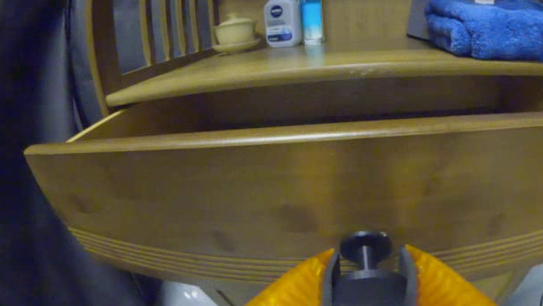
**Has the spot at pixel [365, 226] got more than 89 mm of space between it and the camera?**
yes

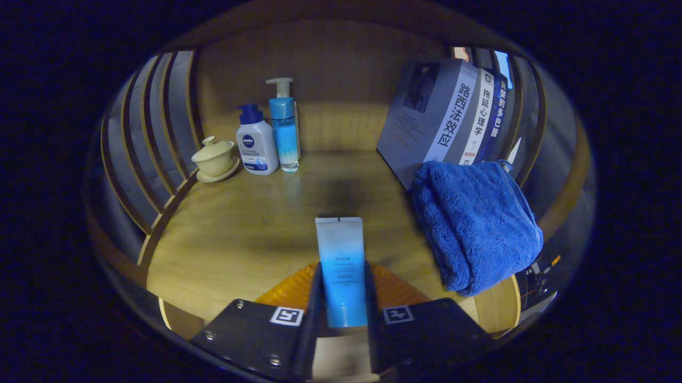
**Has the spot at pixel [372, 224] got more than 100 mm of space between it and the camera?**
yes

